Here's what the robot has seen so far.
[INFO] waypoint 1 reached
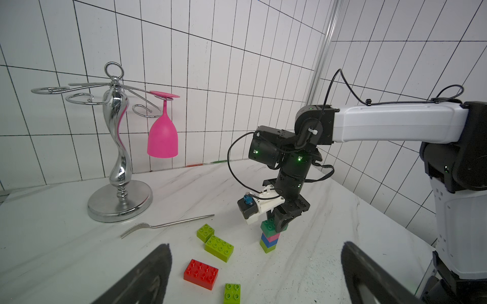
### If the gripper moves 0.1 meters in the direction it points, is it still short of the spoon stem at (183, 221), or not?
Yes.

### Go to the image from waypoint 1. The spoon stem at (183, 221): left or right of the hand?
Left, as far as I can tell.

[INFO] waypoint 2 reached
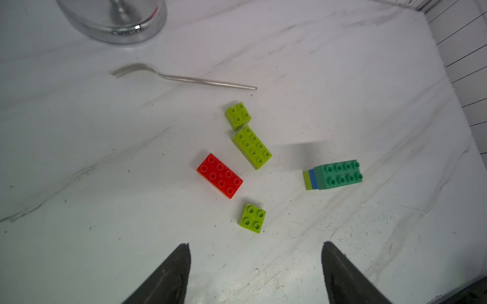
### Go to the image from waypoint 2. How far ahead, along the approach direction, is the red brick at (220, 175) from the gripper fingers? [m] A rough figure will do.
It's 0.15 meters.

